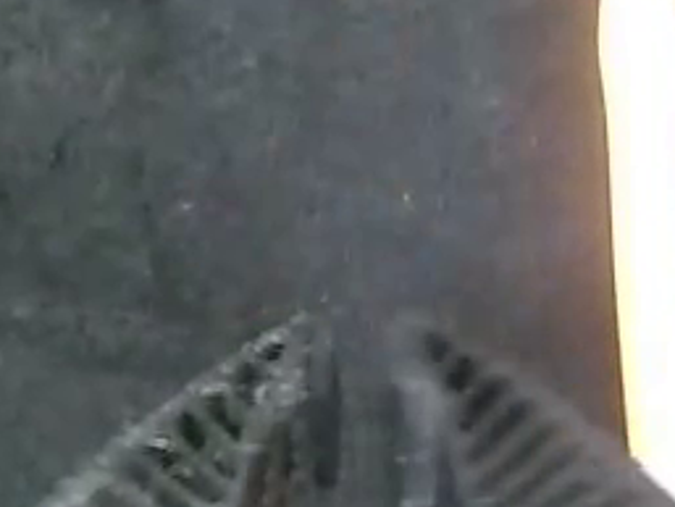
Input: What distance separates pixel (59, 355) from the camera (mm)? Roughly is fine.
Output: 150 millimetres
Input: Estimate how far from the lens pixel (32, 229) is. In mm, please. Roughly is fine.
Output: 152 millimetres
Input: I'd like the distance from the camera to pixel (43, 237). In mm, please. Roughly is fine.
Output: 152 millimetres
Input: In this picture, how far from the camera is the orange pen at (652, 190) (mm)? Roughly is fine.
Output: 135 millimetres
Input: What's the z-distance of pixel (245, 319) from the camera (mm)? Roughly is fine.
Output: 149 millimetres
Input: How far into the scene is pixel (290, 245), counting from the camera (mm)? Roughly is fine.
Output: 149 millimetres
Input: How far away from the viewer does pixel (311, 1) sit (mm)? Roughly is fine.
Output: 152 millimetres
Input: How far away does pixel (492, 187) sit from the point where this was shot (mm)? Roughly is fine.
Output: 148 millimetres
